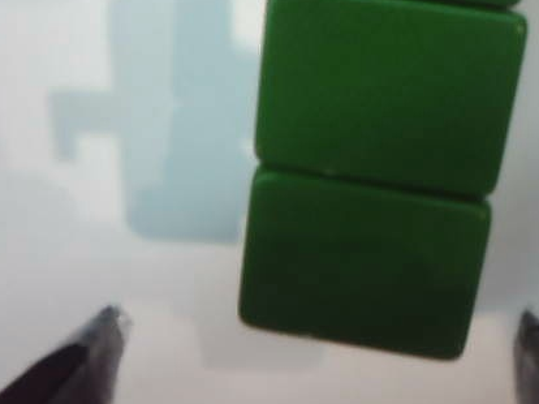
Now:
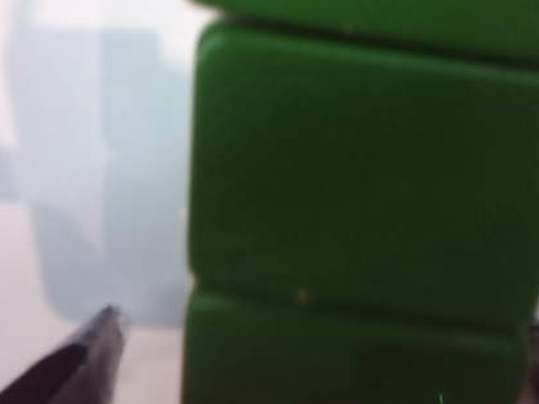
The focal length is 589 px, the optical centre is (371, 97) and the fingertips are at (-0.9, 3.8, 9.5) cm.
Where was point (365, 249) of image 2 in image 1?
[376, 136]
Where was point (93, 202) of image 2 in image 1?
[162, 144]
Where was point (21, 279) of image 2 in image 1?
[106, 204]
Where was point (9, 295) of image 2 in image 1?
[96, 217]
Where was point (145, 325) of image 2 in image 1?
[202, 242]
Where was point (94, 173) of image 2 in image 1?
[164, 121]
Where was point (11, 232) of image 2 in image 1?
[101, 163]
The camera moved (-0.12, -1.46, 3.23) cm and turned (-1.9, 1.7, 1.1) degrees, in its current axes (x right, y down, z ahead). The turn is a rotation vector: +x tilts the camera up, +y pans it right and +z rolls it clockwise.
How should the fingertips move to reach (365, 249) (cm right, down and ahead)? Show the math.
In image 1: (376, 136)
Lens distortion: small
Corrected for the turn = (376, 136) rotated by (1.9, -1.7, -1.1) degrees = (359, 116)
Disparity in y = 116 - 249 = -133 px
Pixels from centre = 116 - 97 = 19 px
Depth = (focal length * move down - pixels from centre * move ahead) / disparity = (589 * (-1.46) - 19 * 3.23) / (-133) = (-859.94 - 61.37) / (-133) = -921.31 / (-133) = 6.9 cm
Right of the camera = (x - centre x) * depth / focal length = (365 - 371) * 6.9 / 589 = -0.1 cm
Down from the camera = (y - centre y) * depth / focal length = (249 - 97) * 6.9 / 589 = 1.8 cm
From the fingertips = (right, down, depth) - fingertips = (-0.1, 1.8, 6.9) - (-0.9, 3.8, 9.5) = (0.8, -2.0, -2.6) cm
Would the fingertips close on that exact spot? no
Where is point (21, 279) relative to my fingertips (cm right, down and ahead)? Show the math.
In image 1: (106, 204)
Lens distortion: small
Corrected for the turn = (106, 204) rotated by (1.9, -1.7, -1.1) degrees = (88, 191)
Disparity in y = 191 - 279 = -88 px
Pixels from centre = 191 - 97 = 94 px
Depth = (focal length * move down - pixels from centre * move ahead) / disparity = (589 * (-1.46) - 94 * 3.23) / (-88) = (-859.94 - 303.62) / (-88) = -1163.56 / (-88) = 13.2 cm
Right of the camera = (x - centre x) * depth / focal length = (21 - 371) * 13.2 / 589 = -7.8 cm
Down from the camera = (y - centre y) * depth / focal length = (279 - 97) * 13.2 / 589 = 4.1 cm
From the fingertips = (right, down, depth) - fingertips = (-7.8, 4.1, 13.2) - (-0.9, 3.8, 9.5) = (-6.9, 0.3, 3.7) cm
Would the fingertips close on that exact spot? no
